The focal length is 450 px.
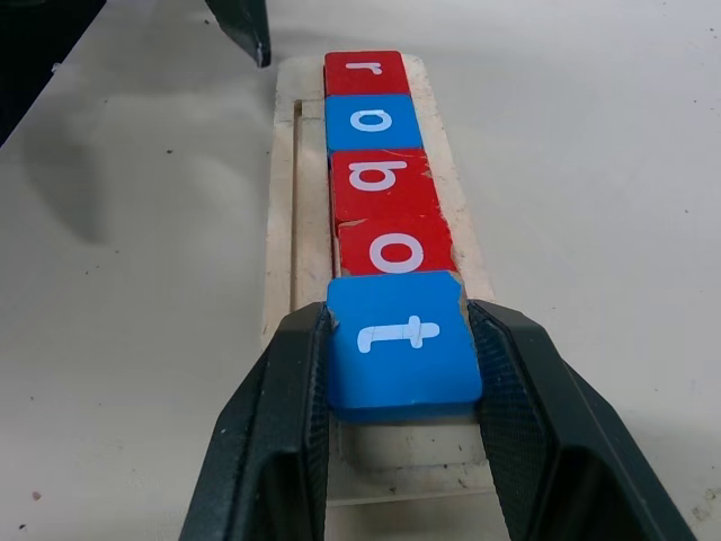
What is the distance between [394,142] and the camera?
13.8cm

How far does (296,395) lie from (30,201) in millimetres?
140

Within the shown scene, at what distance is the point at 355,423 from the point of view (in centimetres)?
9.4

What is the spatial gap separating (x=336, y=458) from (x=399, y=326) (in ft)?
0.099

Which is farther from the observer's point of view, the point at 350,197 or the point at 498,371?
the point at 350,197

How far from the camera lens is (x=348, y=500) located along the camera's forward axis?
0.289 feet

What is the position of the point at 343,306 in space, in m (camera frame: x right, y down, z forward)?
(-0.003, 0.008, 0.097)

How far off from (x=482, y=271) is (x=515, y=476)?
0.200 feet

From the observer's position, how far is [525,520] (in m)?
0.068

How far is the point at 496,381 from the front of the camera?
78 mm

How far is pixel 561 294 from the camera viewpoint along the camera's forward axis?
13.4 centimetres

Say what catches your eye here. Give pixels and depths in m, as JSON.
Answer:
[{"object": "wooden tray", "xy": [287, 224], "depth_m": 0.126}]

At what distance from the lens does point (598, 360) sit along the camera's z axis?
0.121 m

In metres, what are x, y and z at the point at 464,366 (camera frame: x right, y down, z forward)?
(0.021, 0.019, 0.086)

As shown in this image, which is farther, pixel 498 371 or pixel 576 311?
pixel 576 311

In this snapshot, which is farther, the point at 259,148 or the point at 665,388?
the point at 259,148

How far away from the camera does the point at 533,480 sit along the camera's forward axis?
0.211 ft

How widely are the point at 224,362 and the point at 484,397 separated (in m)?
0.070
